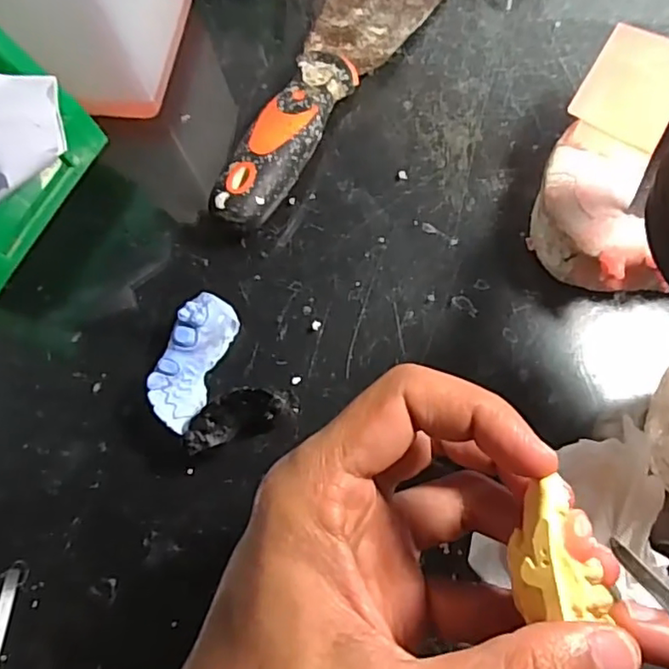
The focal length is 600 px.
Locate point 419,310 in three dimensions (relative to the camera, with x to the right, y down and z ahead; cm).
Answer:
(4.1, -1.1, 28.5)

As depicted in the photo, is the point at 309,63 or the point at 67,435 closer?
the point at 67,435

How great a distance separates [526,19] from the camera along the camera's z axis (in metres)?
0.34

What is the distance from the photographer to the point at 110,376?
29.5cm

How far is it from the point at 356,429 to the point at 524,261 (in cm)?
16.3

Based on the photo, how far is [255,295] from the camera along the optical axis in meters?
0.30

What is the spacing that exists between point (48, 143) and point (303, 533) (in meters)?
0.21

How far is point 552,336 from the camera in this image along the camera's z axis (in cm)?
27.3

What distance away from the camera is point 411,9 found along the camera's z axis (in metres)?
0.34

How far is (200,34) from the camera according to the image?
14.45 inches

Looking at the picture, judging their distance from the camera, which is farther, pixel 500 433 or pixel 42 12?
pixel 42 12

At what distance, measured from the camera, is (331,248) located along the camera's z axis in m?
0.30

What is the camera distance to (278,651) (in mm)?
141

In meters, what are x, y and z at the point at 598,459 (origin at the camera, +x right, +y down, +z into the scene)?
(0.106, 0.050, 0.231)

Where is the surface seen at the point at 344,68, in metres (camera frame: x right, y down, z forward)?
(0.006, -0.140, 0.316)

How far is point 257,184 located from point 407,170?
0.08 meters

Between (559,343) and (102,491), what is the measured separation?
8.51 inches

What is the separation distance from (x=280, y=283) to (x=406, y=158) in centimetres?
9.5

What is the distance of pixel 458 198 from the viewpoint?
0.30m

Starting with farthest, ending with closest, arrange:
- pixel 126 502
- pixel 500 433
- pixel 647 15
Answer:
pixel 647 15 > pixel 126 502 > pixel 500 433

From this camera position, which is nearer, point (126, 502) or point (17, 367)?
point (126, 502)

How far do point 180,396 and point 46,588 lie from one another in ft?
0.32

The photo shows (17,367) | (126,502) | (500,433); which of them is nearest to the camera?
(500,433)
